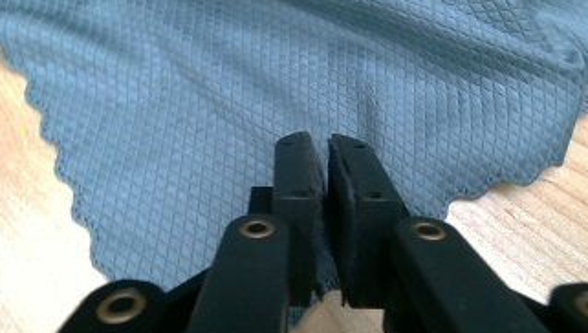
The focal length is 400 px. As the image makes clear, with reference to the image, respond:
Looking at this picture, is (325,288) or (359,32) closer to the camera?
(325,288)

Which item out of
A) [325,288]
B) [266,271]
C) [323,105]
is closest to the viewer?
[266,271]

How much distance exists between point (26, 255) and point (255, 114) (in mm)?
71

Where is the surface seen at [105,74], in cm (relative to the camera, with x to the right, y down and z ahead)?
(-5.3, -2.6, 11.0)

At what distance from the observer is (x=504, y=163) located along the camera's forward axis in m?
0.12

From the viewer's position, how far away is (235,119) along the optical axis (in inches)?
4.38

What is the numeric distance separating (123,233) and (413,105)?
8.4 cm

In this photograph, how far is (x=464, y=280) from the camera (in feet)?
0.20

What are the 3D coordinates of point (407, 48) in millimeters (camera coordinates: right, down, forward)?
(34, -35, 119)

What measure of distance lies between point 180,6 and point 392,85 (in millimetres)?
73

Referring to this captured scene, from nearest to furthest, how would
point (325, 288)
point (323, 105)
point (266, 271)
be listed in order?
1. point (266, 271)
2. point (325, 288)
3. point (323, 105)

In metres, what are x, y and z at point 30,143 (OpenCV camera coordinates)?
(-0.077, -0.007, 0.113)

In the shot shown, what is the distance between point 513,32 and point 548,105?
0.080ft

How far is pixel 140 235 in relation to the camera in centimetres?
9.1

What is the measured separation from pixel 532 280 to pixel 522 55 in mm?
61

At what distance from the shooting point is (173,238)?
9.2 cm

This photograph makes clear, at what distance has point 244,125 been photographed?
0.364 ft

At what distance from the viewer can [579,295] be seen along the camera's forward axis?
6.2cm

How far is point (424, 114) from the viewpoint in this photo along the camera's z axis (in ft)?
0.37

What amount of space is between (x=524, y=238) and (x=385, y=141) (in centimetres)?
4.9

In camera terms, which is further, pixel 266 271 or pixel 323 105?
pixel 323 105

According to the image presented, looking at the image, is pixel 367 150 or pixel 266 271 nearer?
pixel 266 271

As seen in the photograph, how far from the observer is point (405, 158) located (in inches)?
4.13
